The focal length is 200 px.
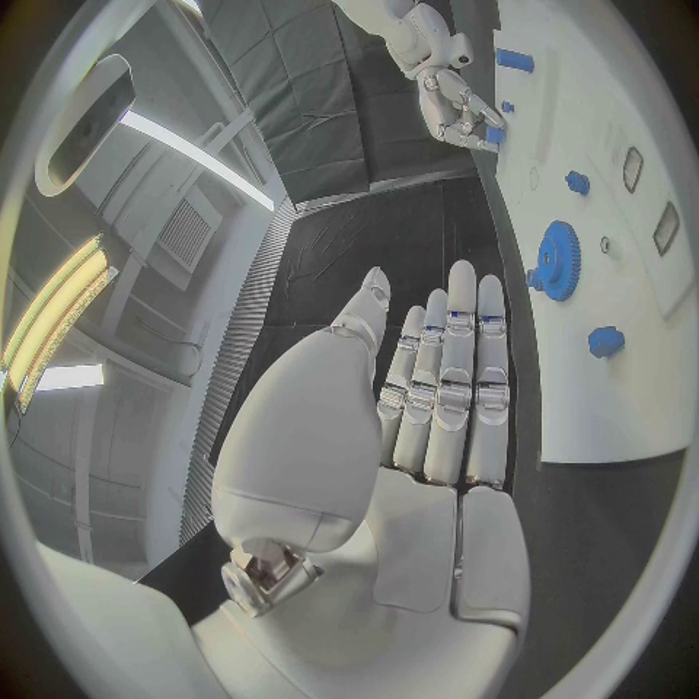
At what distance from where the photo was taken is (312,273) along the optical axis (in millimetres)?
1134

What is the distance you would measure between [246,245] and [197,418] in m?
1.48

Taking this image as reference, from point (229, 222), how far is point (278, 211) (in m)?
0.68

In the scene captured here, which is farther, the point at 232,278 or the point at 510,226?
the point at 232,278

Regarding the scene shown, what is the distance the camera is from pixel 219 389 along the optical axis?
1.31 m

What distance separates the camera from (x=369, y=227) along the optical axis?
41.14 inches

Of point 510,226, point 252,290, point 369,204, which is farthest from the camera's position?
point 252,290

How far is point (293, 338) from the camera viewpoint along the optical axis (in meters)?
1.03

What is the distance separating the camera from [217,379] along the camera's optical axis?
136.0 cm

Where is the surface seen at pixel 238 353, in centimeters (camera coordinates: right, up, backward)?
(-85.7, -0.6, -132.4)

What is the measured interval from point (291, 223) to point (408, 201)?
983 mm

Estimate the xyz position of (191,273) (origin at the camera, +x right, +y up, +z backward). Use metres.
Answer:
(-1.656, 0.652, -1.557)

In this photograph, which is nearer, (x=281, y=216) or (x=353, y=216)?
(x=353, y=216)

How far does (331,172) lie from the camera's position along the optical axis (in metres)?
1.08

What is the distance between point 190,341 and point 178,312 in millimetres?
288

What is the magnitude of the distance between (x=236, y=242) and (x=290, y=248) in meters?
1.04

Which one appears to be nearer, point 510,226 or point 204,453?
point 510,226

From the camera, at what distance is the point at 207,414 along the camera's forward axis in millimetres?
1298

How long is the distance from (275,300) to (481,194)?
4.453 feet

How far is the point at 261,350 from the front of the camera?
1.14 metres

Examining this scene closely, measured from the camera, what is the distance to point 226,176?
1.19 meters

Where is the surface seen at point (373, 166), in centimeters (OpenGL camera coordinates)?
(13.5, 95.4, -104.5)

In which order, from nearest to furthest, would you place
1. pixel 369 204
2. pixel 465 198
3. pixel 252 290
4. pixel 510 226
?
pixel 510 226, pixel 465 198, pixel 369 204, pixel 252 290
